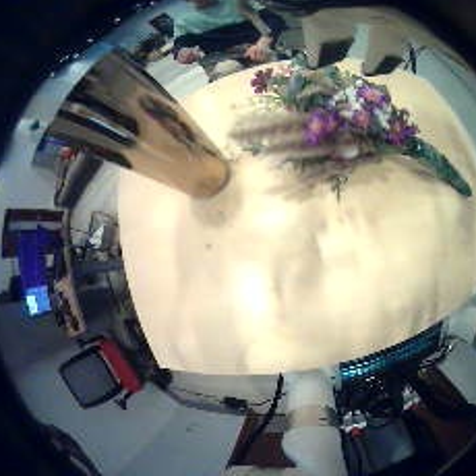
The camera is 10 inches above the tabletop.
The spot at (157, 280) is 0 inches above the tabletop.
